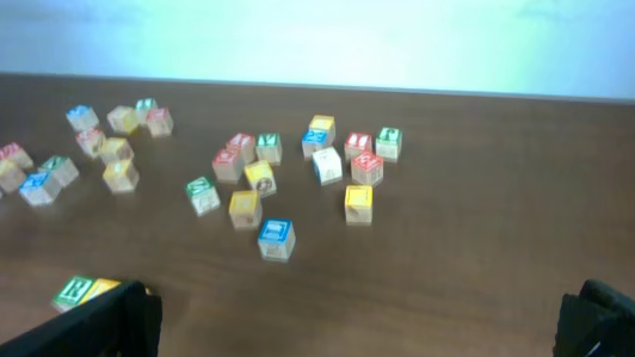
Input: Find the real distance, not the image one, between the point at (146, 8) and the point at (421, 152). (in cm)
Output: 54.7
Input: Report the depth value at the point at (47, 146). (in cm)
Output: 65.6
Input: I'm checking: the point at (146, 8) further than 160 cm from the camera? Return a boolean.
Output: false
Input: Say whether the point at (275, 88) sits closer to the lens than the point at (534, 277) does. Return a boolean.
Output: false
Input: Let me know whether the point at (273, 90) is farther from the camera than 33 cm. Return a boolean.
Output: true
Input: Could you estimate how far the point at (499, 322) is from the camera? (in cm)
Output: 35.2
